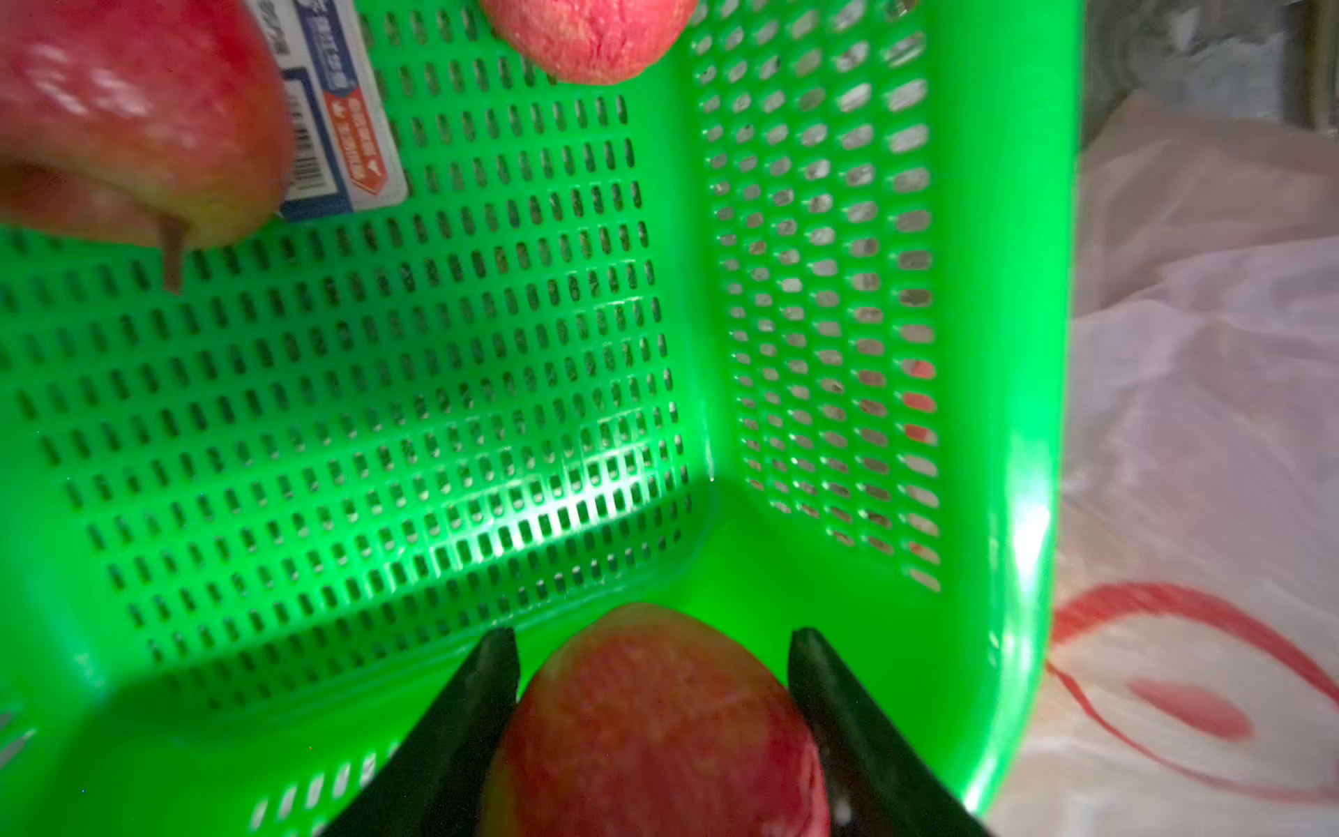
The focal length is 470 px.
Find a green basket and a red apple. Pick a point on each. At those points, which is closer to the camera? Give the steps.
Green basket: pixel (681, 361), depth ≈ 16.8 cm
Red apple: pixel (657, 736), depth ≈ 6.9 cm
Depths: 6.9 < 16.8
Answer: red apple
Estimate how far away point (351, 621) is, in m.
0.149
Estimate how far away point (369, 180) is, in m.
0.128
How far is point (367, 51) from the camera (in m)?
0.122
